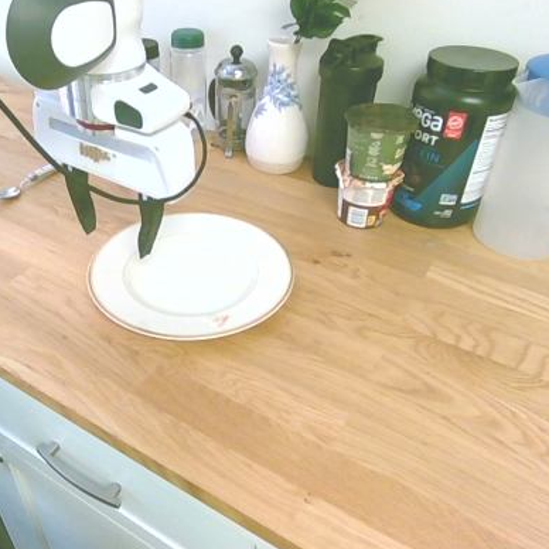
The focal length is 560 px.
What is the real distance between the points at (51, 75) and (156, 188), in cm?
16.6
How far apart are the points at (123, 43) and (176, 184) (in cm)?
13.5
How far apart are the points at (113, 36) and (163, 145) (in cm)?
10.3
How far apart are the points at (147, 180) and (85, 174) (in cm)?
11.2
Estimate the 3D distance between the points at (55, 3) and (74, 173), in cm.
25.4
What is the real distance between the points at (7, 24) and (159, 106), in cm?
15.3
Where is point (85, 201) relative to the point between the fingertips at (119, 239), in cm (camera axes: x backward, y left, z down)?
1.7, 3.8, -4.4
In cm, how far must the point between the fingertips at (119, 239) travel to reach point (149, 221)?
7.9
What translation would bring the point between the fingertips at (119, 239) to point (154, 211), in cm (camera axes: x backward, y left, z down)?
6.6, -4.8, -2.6
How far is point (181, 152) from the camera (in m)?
0.540
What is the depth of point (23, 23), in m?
0.396
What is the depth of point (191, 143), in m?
0.551
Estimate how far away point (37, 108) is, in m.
0.603
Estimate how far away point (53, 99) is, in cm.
58.4
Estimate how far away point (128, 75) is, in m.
0.517
